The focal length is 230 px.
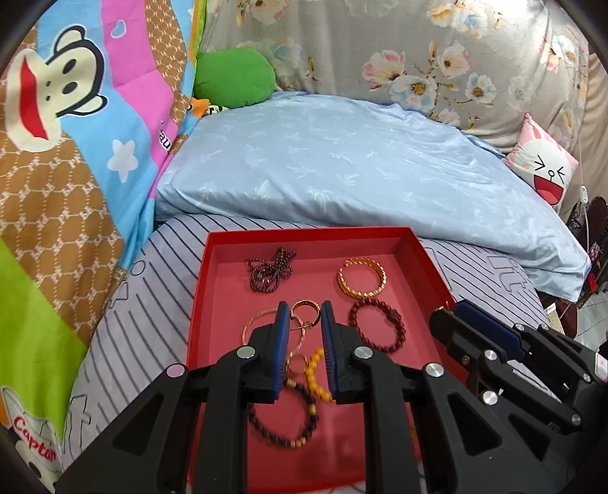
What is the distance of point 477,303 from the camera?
24.7 cm

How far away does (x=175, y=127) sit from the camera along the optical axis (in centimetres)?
38.0

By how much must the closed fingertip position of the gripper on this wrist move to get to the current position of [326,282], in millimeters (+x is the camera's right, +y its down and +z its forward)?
(26, 5, 131)

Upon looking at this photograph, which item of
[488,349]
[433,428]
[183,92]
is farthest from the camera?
[183,92]

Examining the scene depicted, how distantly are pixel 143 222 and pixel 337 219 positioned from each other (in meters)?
0.30

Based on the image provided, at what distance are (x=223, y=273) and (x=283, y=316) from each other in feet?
0.56

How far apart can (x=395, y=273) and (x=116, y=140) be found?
41.4 centimetres

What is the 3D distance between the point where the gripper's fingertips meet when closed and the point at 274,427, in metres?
0.12

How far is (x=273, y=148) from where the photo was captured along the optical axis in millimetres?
427

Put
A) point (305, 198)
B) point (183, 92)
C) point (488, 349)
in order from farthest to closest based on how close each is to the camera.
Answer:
point (183, 92), point (305, 198), point (488, 349)

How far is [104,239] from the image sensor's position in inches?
8.26

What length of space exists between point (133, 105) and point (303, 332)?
413 millimetres

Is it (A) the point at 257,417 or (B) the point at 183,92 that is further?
(B) the point at 183,92

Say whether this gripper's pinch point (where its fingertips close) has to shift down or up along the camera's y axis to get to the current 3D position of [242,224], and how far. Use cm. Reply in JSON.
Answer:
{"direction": "up", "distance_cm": 6.5}

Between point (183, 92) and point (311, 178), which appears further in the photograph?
point (183, 92)

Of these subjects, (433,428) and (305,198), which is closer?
(433,428)

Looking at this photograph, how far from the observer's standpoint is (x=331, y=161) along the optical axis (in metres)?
0.41

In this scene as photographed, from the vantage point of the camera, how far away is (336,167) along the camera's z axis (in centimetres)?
39.3

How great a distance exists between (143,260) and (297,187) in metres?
0.24

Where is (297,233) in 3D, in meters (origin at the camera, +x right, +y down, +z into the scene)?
(-0.007, -0.014, 0.253)

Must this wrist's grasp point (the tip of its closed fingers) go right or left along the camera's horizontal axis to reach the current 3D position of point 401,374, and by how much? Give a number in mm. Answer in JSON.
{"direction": "right", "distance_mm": 35}

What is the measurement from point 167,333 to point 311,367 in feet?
0.48

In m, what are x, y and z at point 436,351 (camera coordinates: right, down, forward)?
(0.141, 0.111, 0.201)

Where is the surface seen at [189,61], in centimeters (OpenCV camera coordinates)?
(-30.3, -49.3, 41.8)

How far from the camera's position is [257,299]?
0.781 ft

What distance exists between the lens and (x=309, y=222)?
0.33 m

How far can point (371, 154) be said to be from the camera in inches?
18.09
